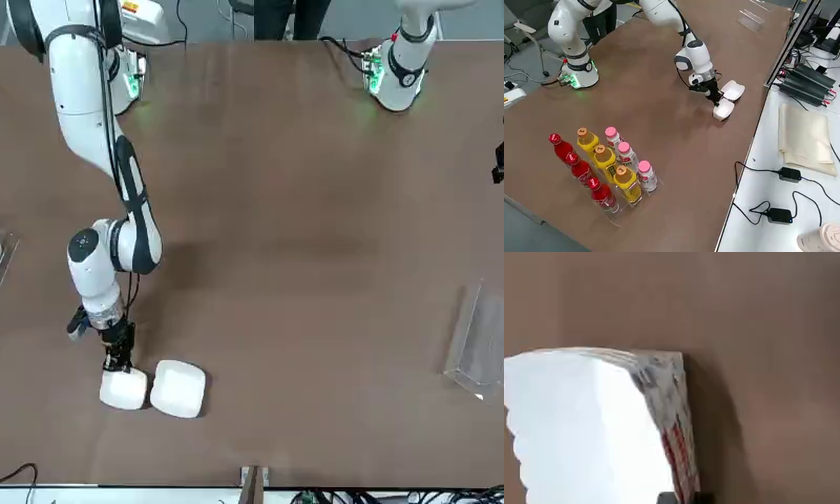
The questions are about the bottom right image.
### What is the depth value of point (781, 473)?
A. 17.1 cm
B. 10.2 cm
A. 17.1 cm

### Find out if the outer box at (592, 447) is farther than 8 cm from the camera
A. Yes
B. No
A. Yes

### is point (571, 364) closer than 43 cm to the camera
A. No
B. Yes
B. Yes

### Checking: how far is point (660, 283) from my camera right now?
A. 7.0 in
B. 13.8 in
A. 7.0 in

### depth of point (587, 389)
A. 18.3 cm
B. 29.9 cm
A. 18.3 cm

